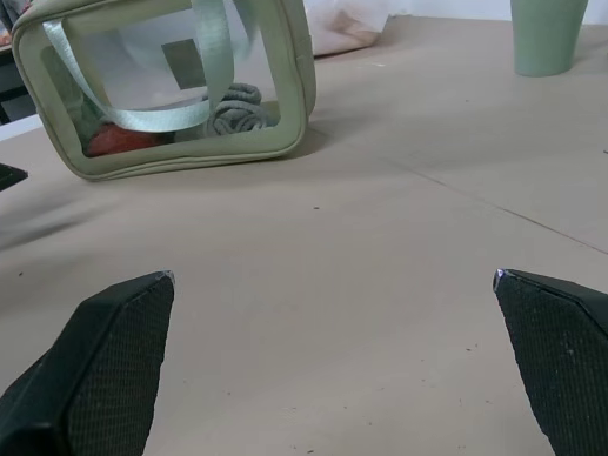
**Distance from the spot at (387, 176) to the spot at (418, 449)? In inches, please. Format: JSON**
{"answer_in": 8.6}

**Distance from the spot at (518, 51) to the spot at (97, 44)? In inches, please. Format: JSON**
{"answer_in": 16.0}

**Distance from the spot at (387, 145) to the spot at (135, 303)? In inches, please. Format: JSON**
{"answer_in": 13.4}

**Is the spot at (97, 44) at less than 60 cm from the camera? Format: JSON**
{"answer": true}

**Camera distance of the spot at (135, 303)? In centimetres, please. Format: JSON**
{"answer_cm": 8.0}

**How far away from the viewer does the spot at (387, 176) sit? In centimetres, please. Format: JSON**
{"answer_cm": 34.6}

